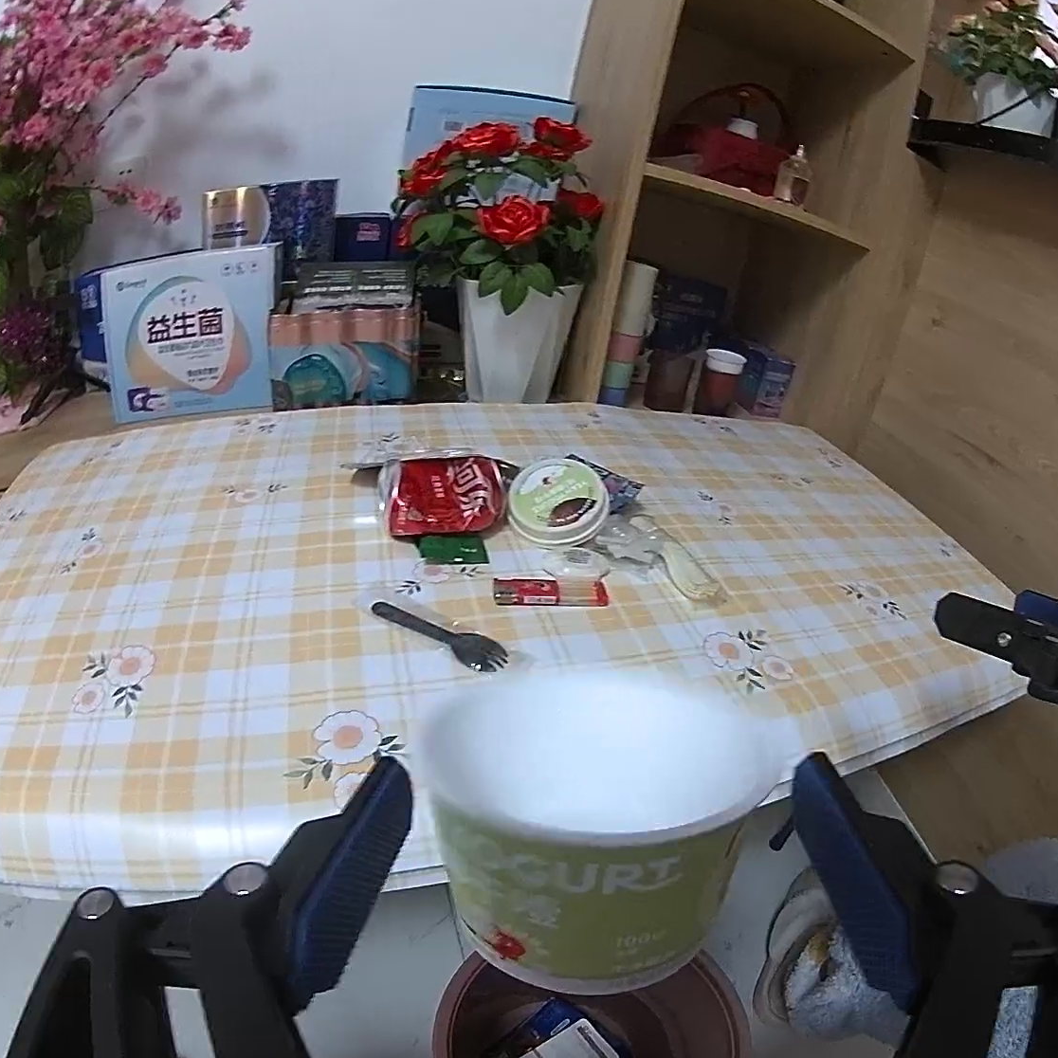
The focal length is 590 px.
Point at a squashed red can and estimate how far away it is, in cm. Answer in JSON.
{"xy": [436, 493], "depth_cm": 46.4}
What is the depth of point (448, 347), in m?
0.902
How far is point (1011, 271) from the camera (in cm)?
61.4
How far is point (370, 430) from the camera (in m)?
0.616
